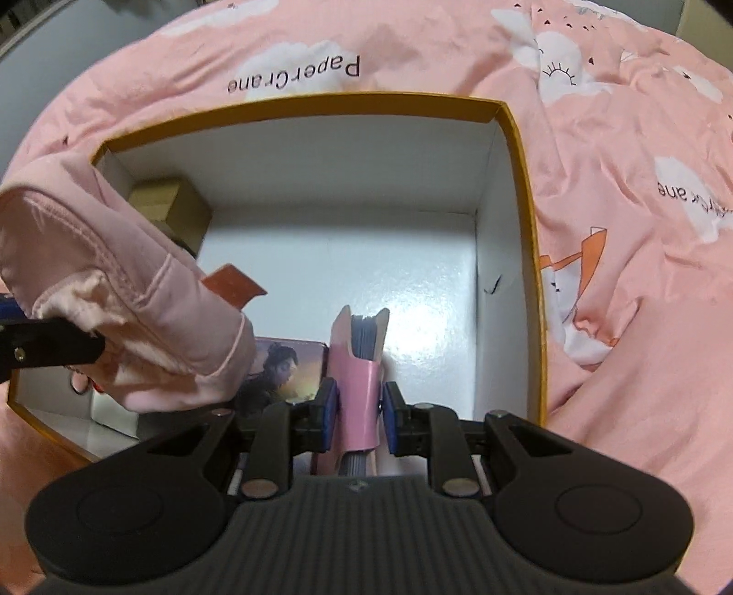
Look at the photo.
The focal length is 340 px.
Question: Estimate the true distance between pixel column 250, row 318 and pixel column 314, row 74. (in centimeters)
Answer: About 27 cm

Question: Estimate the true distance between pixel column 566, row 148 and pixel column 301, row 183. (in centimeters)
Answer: About 24 cm

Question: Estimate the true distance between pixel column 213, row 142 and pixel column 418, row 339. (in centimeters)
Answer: About 20 cm

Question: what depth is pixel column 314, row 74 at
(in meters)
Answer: About 0.31 m

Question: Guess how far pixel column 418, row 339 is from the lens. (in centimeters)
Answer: About 23 cm

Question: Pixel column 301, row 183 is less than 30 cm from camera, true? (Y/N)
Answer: Y

